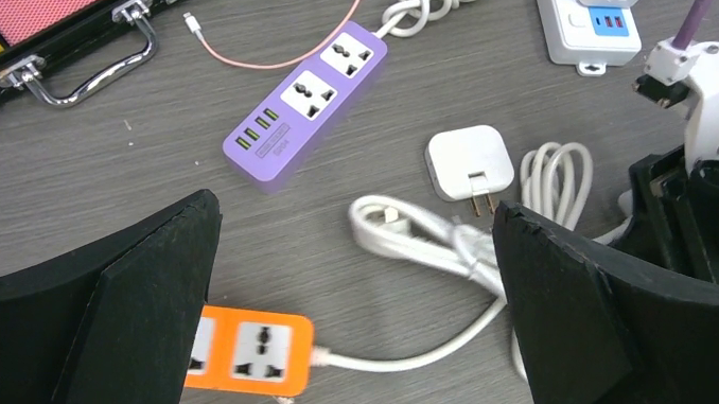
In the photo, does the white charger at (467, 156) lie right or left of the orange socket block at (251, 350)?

right

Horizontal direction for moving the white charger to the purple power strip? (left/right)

left

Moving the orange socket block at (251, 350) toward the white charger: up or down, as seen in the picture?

up

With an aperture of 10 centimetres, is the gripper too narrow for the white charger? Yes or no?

No.

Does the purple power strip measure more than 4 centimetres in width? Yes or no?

Yes.

